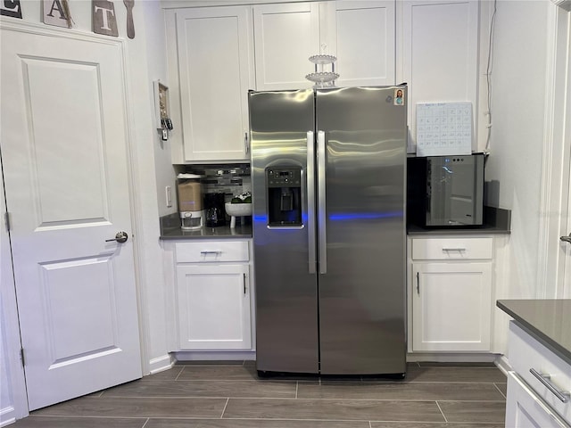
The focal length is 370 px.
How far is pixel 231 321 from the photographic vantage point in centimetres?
241

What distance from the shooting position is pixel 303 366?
88.9 inches

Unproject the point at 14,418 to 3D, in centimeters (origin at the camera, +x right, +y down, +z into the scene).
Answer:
(-144, 109, 196)

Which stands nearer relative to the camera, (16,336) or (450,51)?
(16,336)

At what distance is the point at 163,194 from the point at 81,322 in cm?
91

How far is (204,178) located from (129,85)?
3.09 feet

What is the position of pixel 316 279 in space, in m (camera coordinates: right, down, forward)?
(0.18, 0.39, 2.19)

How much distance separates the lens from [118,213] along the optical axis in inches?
86.7

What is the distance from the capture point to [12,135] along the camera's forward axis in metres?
1.91

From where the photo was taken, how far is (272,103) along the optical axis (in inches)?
83.0

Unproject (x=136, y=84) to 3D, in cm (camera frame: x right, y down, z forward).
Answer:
(-91, -79, 225)

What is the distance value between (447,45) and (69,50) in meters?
2.30

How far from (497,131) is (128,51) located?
93.1 inches

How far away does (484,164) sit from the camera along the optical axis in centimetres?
258

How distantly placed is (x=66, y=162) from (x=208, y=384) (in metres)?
1.55

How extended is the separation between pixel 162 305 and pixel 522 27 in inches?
108

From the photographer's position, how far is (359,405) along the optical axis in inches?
79.7

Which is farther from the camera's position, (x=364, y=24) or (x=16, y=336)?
(x=364, y=24)

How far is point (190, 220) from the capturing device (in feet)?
8.57

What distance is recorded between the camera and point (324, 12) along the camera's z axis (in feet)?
8.18
